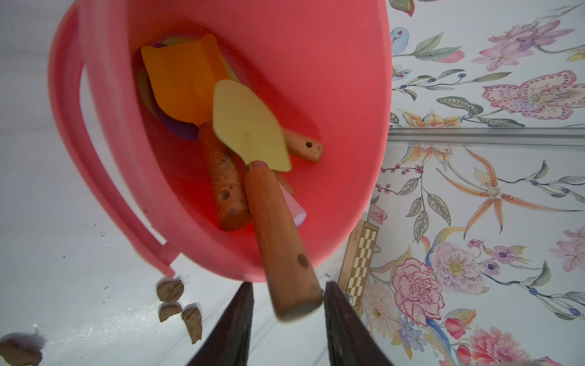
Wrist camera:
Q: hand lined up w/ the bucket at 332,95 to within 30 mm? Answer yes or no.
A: No
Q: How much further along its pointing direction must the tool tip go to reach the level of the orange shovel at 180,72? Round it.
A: Around 15 cm
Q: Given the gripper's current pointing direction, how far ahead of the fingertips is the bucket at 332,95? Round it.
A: Around 16 cm
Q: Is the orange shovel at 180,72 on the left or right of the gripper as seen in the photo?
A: Left
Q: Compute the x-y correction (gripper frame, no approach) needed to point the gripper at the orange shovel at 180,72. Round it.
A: Left 10 cm, up 8 cm
